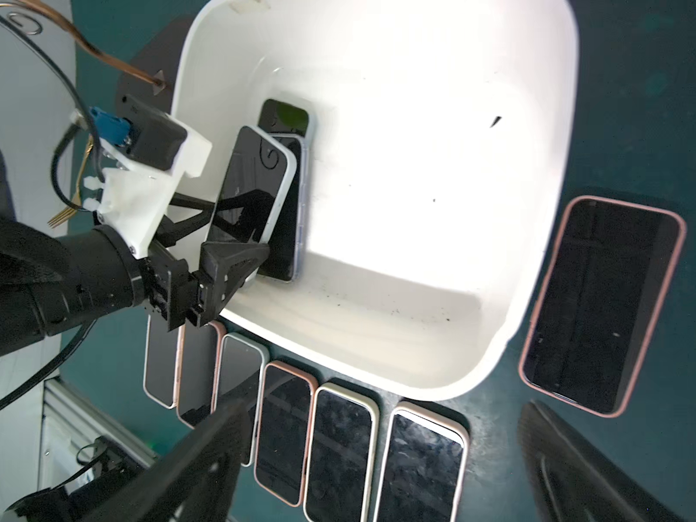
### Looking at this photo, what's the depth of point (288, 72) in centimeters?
34.8 centimeters.

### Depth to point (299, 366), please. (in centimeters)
35.8 centimeters or so.

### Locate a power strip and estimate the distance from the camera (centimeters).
I don't see any power strip in this image.

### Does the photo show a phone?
Yes

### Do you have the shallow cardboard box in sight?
No

